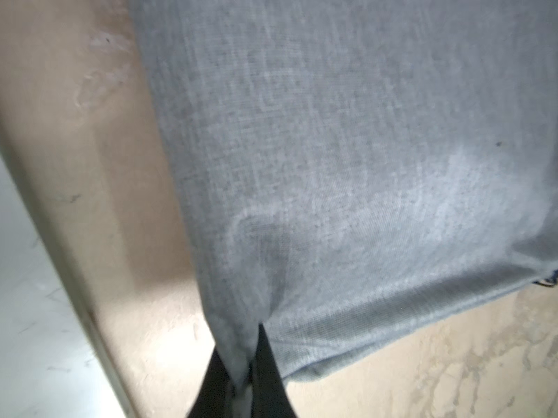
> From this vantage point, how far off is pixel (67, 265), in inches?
4.0 in
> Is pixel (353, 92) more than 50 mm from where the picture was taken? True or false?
true
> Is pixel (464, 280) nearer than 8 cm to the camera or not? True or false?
false
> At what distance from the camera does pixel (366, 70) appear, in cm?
9.6 cm
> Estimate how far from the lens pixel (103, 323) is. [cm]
11.0 cm
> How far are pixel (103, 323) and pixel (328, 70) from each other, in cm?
15.2 cm
